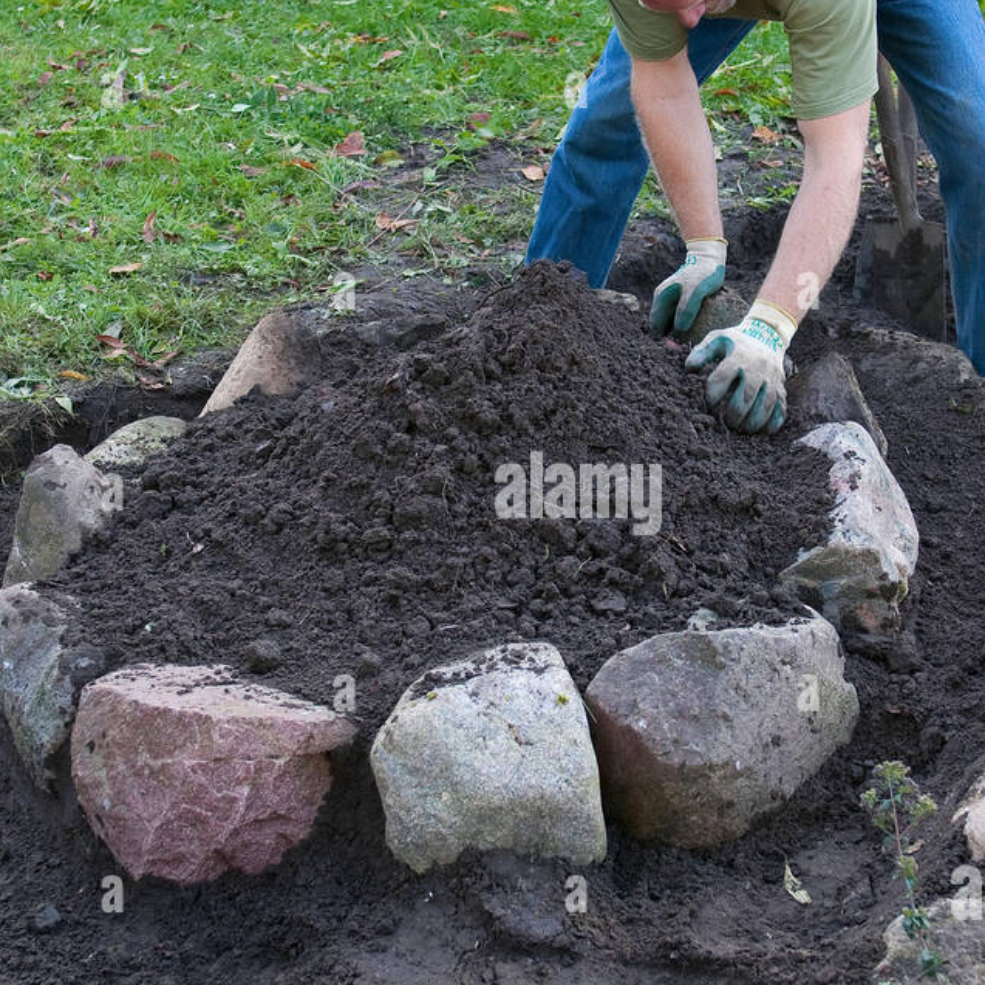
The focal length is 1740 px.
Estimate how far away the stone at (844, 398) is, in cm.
369.3
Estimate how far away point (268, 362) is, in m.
3.803
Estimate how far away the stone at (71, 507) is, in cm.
335.2
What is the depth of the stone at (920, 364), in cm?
410.9
